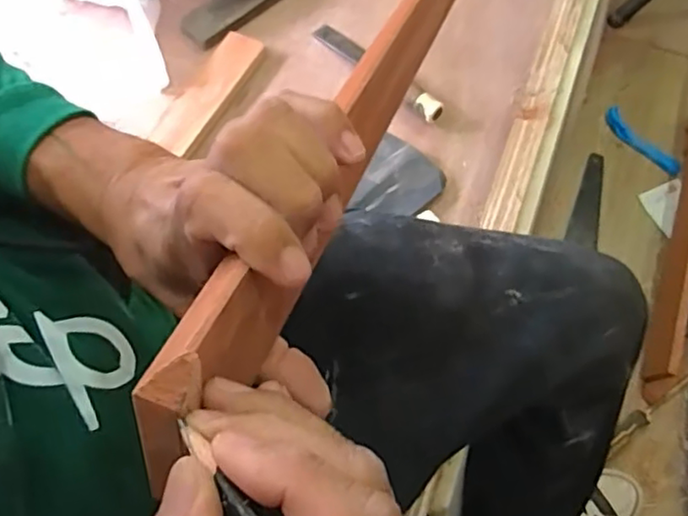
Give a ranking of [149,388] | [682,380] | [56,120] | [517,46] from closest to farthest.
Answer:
[149,388], [56,120], [517,46], [682,380]

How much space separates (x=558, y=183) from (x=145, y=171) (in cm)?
87.0

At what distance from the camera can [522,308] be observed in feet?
1.561

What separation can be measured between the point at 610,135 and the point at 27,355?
3.506ft

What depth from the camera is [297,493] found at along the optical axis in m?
0.161

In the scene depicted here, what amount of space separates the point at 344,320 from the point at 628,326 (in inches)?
8.78

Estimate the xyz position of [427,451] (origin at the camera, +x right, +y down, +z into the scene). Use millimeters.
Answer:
(64, 148, 482)

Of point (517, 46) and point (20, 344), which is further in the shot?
point (517, 46)

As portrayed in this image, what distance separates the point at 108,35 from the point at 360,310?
57.9cm

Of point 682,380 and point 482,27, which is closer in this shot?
point 482,27

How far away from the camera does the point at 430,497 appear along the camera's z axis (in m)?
0.537

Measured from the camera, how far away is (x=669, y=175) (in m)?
1.086

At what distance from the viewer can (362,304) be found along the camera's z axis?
0.478m

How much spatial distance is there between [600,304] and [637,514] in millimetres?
526

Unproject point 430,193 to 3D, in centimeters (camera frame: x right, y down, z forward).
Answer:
(9.5, -6.9, 68.6)

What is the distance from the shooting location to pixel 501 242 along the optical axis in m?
0.507

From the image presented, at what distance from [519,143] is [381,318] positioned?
305 millimetres

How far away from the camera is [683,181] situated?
3.486 feet

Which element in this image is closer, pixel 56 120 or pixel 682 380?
pixel 56 120

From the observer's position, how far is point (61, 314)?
35.0cm

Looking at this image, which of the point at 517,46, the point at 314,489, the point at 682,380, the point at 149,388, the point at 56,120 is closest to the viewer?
the point at 314,489

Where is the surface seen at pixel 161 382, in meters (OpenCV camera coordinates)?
(-0.053, 0.036, 0.188)

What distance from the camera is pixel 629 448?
0.898 metres
